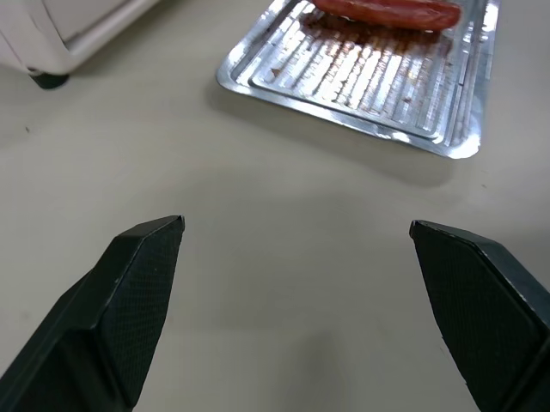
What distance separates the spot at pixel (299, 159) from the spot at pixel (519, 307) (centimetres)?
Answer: approx 12.6 centimetres
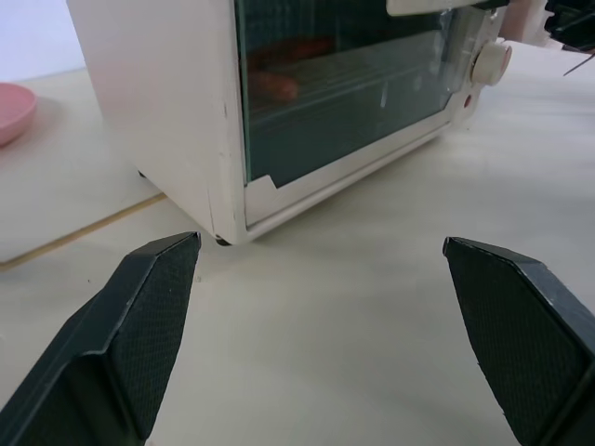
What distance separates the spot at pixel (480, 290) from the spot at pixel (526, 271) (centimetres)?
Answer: approx 1.4 centimetres
